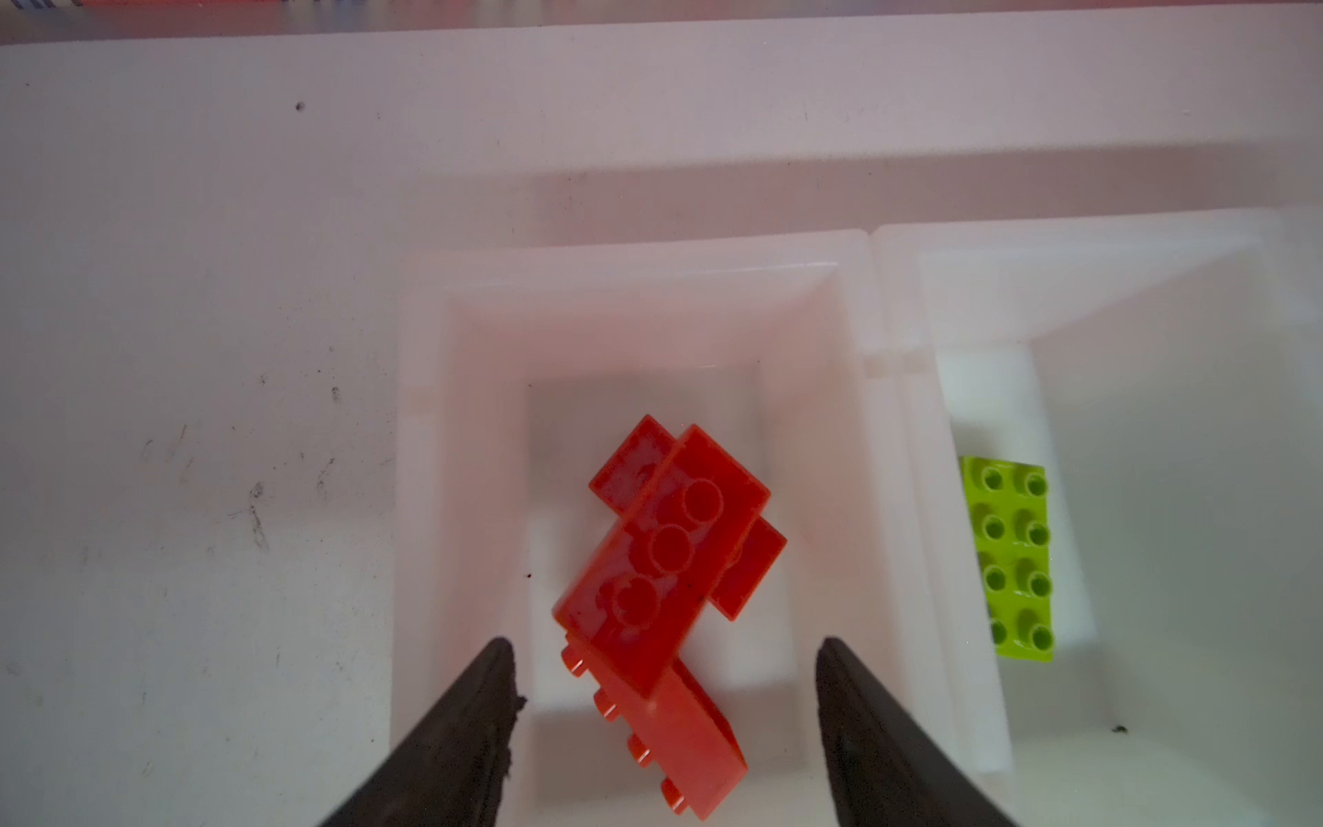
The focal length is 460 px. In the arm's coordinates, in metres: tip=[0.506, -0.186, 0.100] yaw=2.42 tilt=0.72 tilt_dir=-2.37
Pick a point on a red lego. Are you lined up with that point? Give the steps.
Red lego: at (665, 552)
Spot straight below the gripper: (654, 641)
Error right in the image ~ 0.003 m
Error up in the image ~ 0.021 m
Image right, in the arm's axes = (cos(yaw), sin(yaw)) = (cos(2.42), sin(2.42)) = (-0.751, 0.661)
Image up, in the arm's axes = (-sin(yaw), cos(yaw)) = (-0.661, -0.751)
Move = error right * image right + error up * image up = 0.003 * (-0.751, 0.661) + 0.021 * (-0.661, -0.751) = (-0.016, -0.014) m
Goal = tip + move = (0.506, -0.186) + (-0.016, -0.014) = (0.490, -0.200) m
Distance to move = sqrt((-0.016)**2 + (-0.014)**2) = 0.021 m
Lined up (within 0.02 m)? 0.021 >= 0.02, so no
